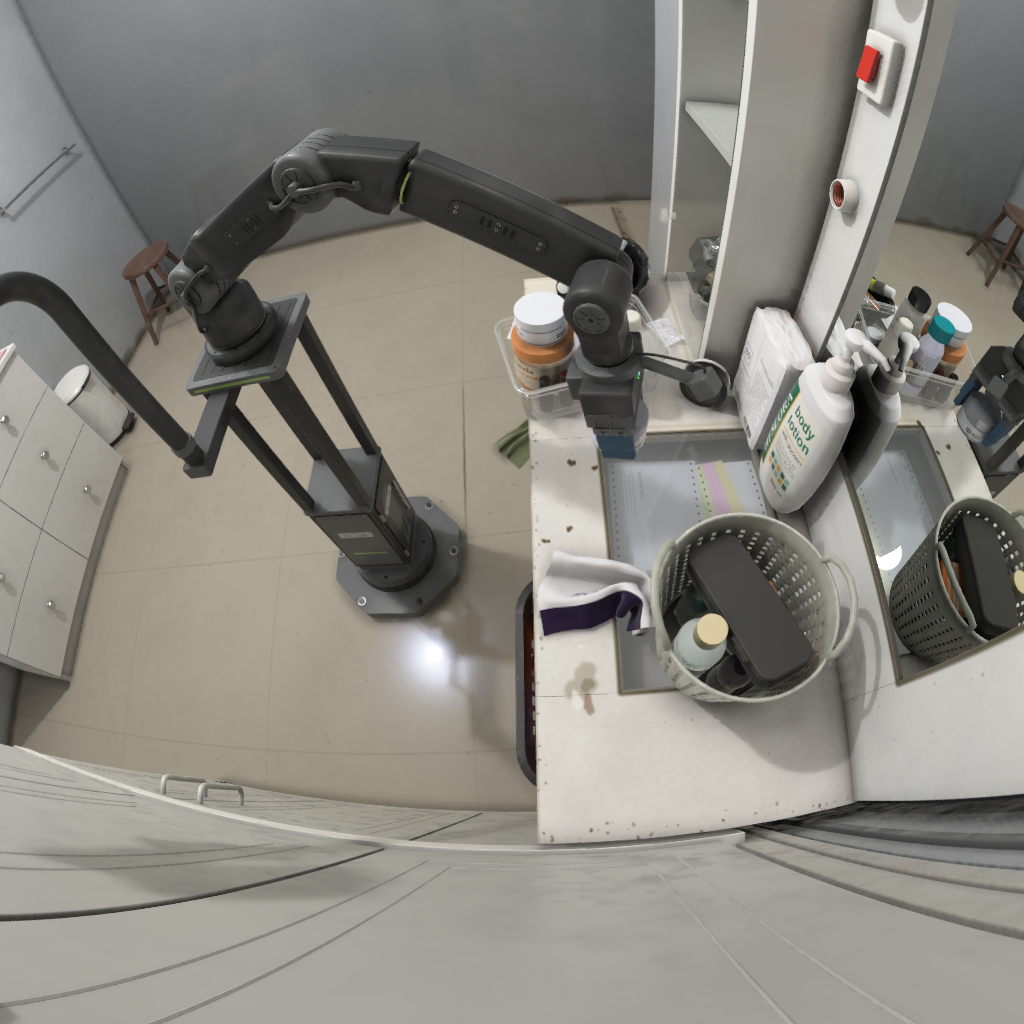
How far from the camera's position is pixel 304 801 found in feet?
3.463

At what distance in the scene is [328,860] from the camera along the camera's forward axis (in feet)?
1.335

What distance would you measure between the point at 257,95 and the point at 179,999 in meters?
2.885

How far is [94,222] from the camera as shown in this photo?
1888mm

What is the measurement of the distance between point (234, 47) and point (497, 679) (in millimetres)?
2807

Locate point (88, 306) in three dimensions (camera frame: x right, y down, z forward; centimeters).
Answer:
(-217.9, -105.8, 196.3)

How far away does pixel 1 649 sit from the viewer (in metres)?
1.149

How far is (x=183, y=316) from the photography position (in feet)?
7.955

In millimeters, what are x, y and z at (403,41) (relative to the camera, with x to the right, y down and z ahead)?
(-467, -2025, 1607)

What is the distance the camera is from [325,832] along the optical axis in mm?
557

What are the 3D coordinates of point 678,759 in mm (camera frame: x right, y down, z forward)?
(195, 289, 551)

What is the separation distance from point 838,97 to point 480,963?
77.1 centimetres

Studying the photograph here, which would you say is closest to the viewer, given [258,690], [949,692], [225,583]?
[949,692]

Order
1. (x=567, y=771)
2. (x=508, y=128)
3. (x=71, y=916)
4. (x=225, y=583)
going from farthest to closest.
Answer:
(x=508, y=128), (x=225, y=583), (x=567, y=771), (x=71, y=916)

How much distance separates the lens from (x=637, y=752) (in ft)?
1.845

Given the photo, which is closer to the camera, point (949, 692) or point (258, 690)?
point (949, 692)

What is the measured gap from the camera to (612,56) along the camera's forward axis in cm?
168.1

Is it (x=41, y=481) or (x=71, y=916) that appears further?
(x=41, y=481)

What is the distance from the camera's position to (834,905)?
0.193 meters

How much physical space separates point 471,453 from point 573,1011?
1.630m

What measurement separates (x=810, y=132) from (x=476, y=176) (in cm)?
37.8

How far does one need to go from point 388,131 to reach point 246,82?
2.490ft

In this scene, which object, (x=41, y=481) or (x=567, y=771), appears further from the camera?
(x=41, y=481)
